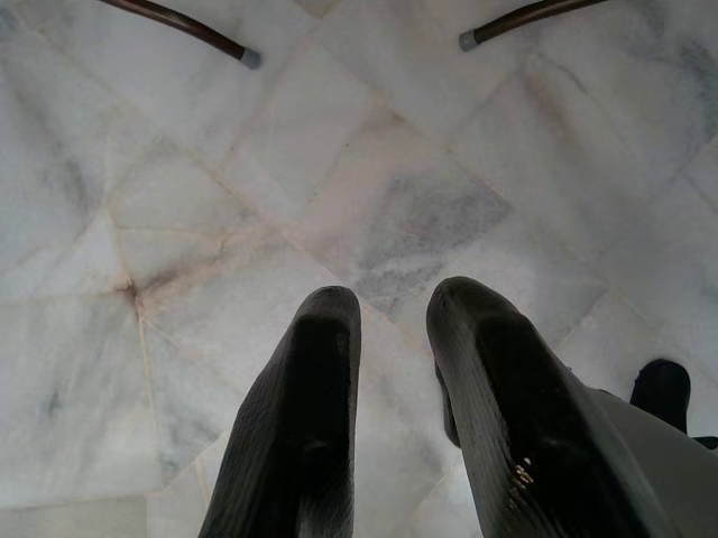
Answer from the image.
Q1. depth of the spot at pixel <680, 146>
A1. 672 mm.

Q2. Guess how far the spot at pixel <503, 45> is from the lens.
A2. 695 mm.

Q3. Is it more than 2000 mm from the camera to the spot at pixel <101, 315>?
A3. No.

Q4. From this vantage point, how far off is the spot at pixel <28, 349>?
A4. 732 mm.

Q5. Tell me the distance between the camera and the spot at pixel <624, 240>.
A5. 670 mm.

